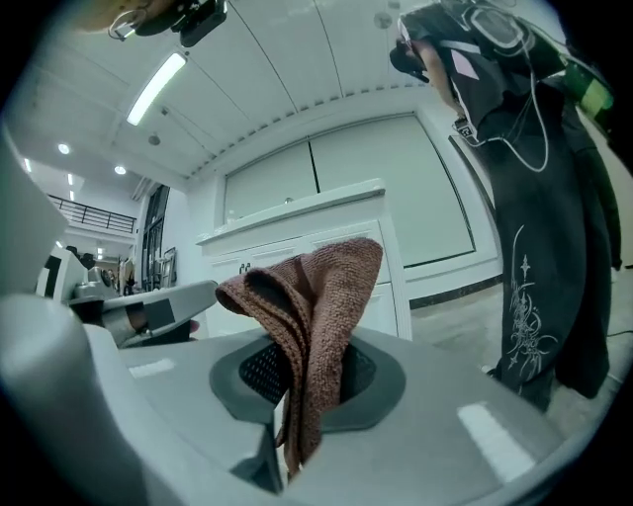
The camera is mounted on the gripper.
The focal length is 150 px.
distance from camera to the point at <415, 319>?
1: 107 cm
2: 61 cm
1: 107 cm

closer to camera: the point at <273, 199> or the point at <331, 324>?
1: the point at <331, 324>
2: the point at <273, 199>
1: the point at <331, 324>

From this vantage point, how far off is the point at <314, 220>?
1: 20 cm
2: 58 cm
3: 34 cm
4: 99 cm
2: 58 cm

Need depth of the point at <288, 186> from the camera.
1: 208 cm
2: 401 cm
1: 208 cm

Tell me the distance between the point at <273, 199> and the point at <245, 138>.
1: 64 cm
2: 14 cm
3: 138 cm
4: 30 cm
3: 138 cm

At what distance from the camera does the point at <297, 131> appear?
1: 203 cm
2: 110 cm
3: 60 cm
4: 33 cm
1: 203 cm

